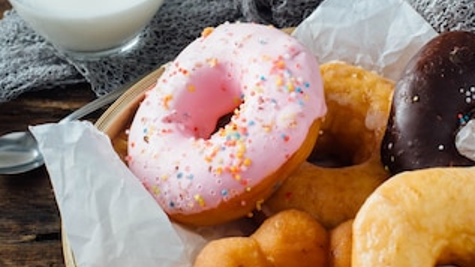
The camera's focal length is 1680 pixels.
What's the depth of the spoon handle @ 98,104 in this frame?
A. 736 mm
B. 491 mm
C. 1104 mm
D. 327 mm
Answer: A.
